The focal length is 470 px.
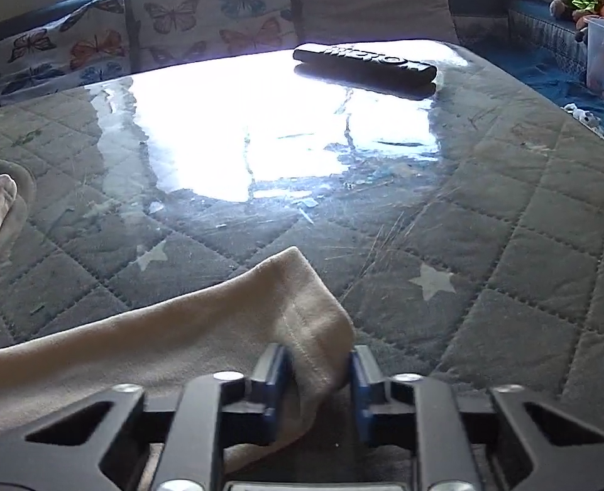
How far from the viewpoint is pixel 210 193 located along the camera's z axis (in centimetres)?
29.0

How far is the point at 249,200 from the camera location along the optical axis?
280 millimetres

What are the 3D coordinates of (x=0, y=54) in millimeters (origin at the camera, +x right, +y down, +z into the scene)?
(-1237, -774, 1499)

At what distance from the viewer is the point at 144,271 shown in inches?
9.20

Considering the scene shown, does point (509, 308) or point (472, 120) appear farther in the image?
point (472, 120)

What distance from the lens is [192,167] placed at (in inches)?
12.66

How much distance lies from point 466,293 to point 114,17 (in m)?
1.795

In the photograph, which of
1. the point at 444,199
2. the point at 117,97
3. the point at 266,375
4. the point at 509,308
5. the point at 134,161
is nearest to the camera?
the point at 266,375

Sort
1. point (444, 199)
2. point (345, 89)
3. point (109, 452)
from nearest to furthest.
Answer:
1. point (109, 452)
2. point (444, 199)
3. point (345, 89)

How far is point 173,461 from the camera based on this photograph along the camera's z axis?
6.4 centimetres

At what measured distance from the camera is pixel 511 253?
0.739ft

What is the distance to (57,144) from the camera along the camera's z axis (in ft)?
1.268

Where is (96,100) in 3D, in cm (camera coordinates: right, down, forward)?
(-23.4, -16.3, 47.6)

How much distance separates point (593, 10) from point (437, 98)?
1479mm

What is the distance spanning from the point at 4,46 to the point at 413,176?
1924 mm

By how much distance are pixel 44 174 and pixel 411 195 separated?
11.24 inches

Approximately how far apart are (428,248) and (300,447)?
12.8 cm

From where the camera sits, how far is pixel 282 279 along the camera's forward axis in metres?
0.176

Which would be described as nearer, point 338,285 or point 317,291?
point 317,291

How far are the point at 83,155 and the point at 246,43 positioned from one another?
1.420m

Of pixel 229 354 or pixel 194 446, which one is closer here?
pixel 194 446

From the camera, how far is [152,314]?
0.172 meters

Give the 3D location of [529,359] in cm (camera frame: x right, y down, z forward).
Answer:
(9.3, 4.7, 17.2)
